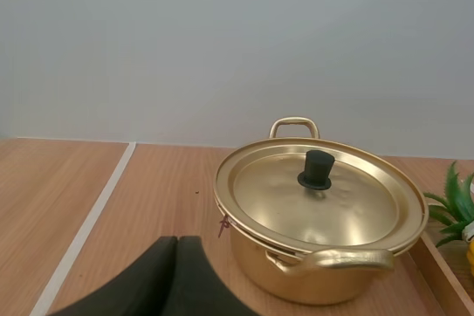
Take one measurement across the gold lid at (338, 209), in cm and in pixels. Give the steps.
Real size: about 16.6 cm
Endpoints: (233, 152), (407, 247)
Apparent size = sqrt((407 - 233)^2 + (247 - 152)^2) = 198 px
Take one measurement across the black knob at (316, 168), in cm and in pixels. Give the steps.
Real size: about 3.1 cm
Endpoints: (312, 188), (321, 151)
Apparent size = sqrt((321 - 312)^2 + (188 - 151)^2) = 38 px
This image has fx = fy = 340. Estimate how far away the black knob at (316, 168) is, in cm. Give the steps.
Depth = focal length * real size / apparent size = 340 * 3.1 / 38 = 27.7 cm
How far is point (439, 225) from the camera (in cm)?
32.3
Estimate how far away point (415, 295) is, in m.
0.277
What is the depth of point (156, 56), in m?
0.429
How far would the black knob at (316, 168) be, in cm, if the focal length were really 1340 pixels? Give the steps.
Depth = focal length * real size / apparent size = 1340 * 3.1 / 38 = 109.3 cm
